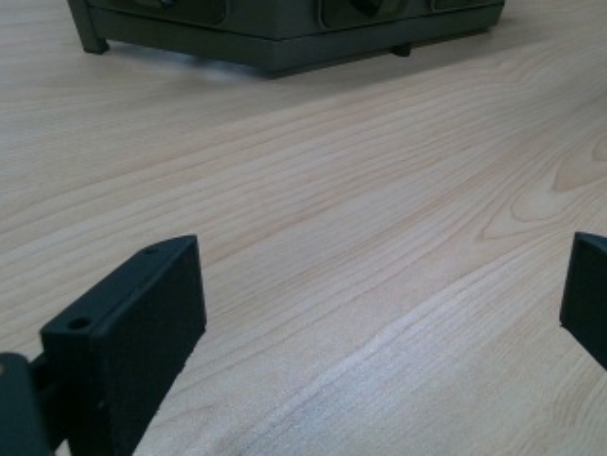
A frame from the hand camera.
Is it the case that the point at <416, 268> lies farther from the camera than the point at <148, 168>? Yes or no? No.
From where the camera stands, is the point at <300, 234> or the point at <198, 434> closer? The point at <198, 434>.
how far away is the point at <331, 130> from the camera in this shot 10.6 inches.
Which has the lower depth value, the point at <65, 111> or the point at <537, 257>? The point at <537, 257>.
